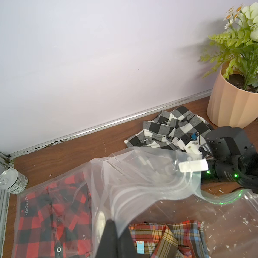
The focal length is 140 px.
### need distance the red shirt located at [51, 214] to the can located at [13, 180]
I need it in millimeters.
181 mm

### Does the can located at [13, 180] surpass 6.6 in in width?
No

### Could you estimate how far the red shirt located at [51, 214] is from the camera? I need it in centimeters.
48.2 cm

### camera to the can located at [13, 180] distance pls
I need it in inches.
20.2 in

